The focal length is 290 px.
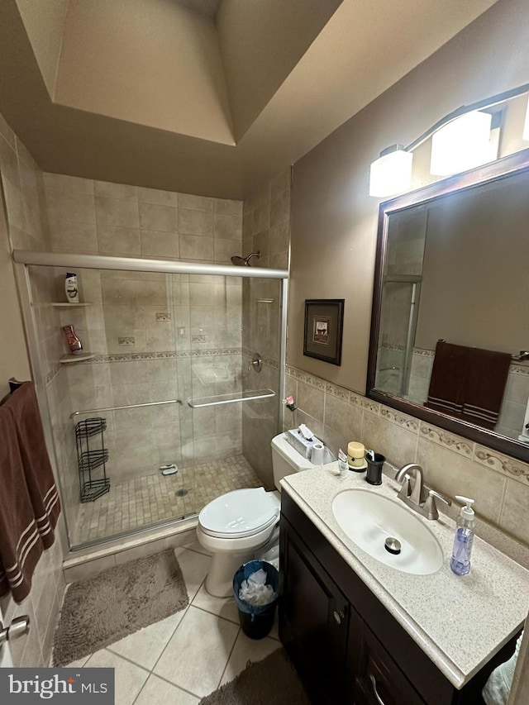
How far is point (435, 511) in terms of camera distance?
102 centimetres

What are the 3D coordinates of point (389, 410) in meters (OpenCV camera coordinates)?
(0.54, 0.25, 1.25)

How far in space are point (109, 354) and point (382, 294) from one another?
204 cm

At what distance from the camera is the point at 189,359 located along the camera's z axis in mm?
2512

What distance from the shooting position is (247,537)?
59.4 inches

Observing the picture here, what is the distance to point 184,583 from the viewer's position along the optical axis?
1670 mm

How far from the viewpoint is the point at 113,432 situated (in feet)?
7.84

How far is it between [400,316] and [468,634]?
38.7 inches

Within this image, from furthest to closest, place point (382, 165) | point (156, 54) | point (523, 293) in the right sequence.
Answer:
point (156, 54) → point (382, 165) → point (523, 293)

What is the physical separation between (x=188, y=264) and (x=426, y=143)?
1242 millimetres

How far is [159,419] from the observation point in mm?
2506

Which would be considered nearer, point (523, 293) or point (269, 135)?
point (523, 293)

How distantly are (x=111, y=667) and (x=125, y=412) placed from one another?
1515 mm

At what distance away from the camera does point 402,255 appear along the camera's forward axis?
120cm

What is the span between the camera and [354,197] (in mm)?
1378

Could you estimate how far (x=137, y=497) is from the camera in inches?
89.8

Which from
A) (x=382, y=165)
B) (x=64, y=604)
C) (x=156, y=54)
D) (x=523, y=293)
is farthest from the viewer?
(x=64, y=604)

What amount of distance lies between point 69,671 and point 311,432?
1.41 m

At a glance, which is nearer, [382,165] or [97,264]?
[382,165]

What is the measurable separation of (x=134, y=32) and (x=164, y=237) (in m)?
1.20

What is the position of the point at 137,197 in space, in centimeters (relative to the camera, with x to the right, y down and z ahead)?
(-96, -118, 219)

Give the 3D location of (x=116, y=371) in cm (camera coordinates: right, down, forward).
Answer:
(-119, 15, 233)

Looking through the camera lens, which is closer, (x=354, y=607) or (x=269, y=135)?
(x=354, y=607)
